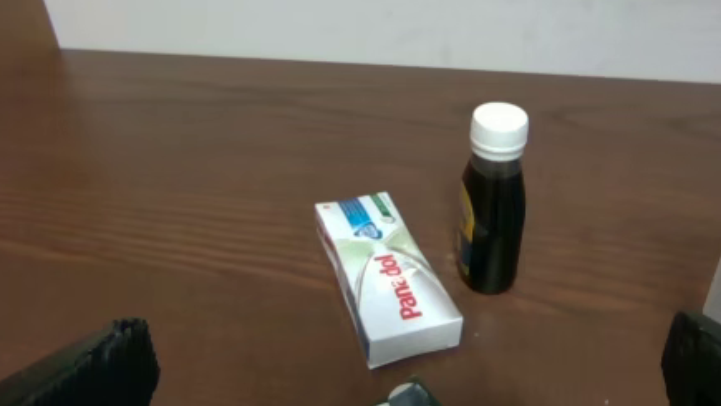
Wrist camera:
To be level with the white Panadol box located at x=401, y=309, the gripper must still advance 14.2 cm.
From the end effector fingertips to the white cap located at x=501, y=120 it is 19.5 cm.
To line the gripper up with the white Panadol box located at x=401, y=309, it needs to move 0.3 cm to the right.
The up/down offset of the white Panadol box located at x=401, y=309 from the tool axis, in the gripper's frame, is 12.2 cm down.
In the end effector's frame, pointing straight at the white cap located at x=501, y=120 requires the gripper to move down.
